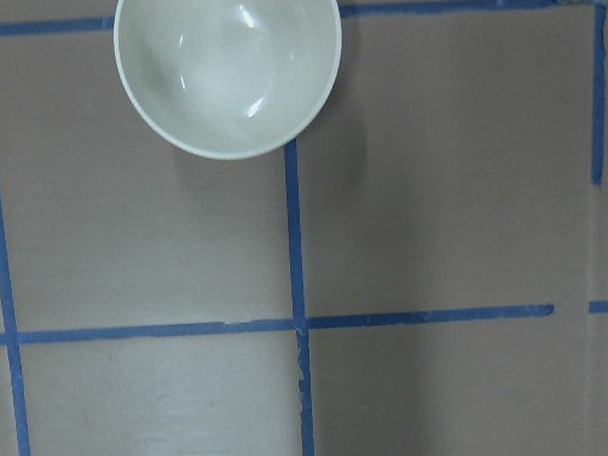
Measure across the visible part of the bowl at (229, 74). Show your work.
Actual span ≈ 14.8 cm
Edge pixels: (121, 77), (335, 77)
Apparent span = 335 - 121 = 214 px
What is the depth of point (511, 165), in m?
0.447
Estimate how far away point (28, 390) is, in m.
0.469
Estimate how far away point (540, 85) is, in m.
0.440
